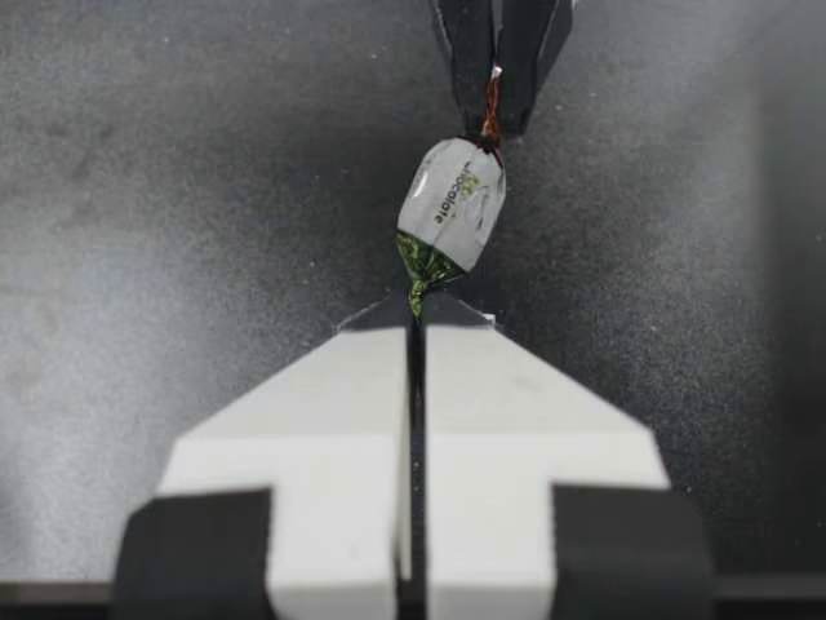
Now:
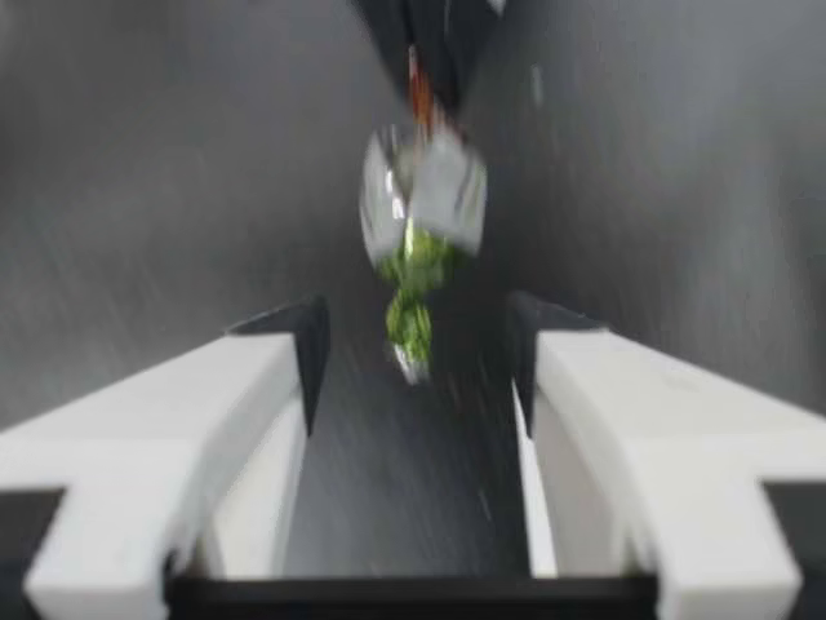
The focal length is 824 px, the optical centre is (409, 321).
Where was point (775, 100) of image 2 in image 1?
[776, 39]
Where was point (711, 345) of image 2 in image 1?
[671, 295]
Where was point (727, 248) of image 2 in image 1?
[702, 196]
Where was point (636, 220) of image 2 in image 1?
[618, 152]
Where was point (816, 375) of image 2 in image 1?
[763, 338]
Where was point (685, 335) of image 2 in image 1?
[648, 281]
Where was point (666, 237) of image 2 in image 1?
[645, 175]
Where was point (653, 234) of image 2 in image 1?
[633, 170]
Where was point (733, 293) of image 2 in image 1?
[700, 245]
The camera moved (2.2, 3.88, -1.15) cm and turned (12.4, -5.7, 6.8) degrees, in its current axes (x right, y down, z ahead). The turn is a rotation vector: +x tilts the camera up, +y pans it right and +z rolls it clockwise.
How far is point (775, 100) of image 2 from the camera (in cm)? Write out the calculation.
Match in image 1: (776, 39)
Lens distortion: small
Without the rotation = (776, 39) rotated by (-12.4, 5.7, -6.8) degrees = (829, 173)
Shift in y = 173 - 100 = 73 px
Pixels from centre = 173 - 321 = -148 px
Depth = (focal length · move down - pixels from centre · move ahead) / shift = (824 · 3.88 - (-148) · (-1.15)) / 73 = (3197.12 - 170.2) / 73 = 3026.92 / 73 = 41.5 cm
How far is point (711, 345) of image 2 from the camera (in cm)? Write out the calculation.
Match in image 1: (671, 295)
Lens distortion: small
Without the rotation = (671, 295) rotated by (-12.4, 5.7, -6.8) degrees = (774, 439)
Shift in y = 439 - 345 = 94 px
Pixels from centre = 439 - 321 = 118 px
Depth = (focal length · move down - pixels from centre · move ahead) / shift = (824 · 3.88 - 118 · (-1.15)) / 94 = (3197.12 - (-135.7)) / 94 = 3332.82 / 94 = 35.5 cm
